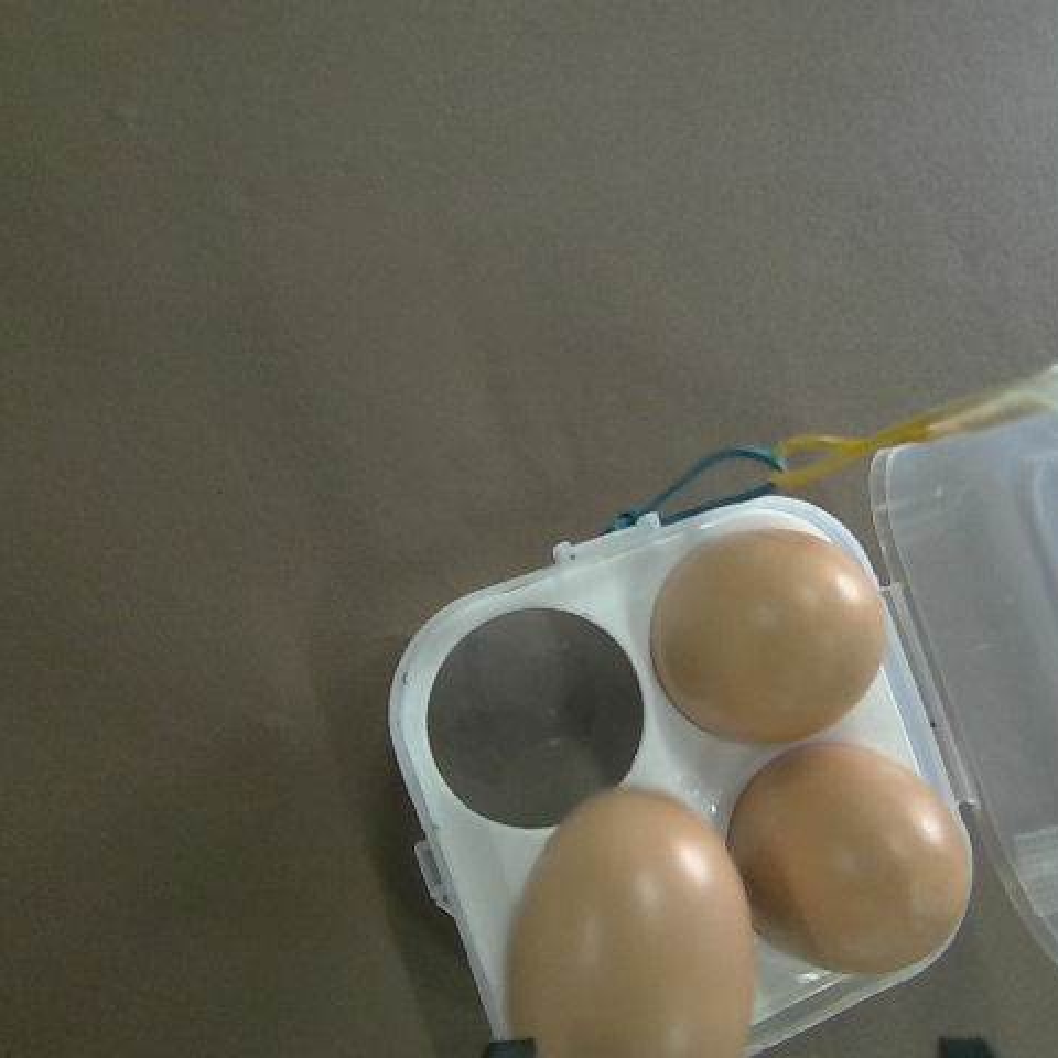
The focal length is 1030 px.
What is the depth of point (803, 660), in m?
0.19
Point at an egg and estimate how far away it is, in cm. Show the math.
Pixel: (633, 937)
Edge pixels: (514, 923), (748, 923)
Span in the image = 748 - 514 = 234 px
True span ≈ 3.8 cm
Distance = focal length × true span / span in the image = 1030 × 3.8 / 234 = 16.7 cm
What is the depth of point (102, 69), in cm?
21.9
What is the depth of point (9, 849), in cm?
20.1
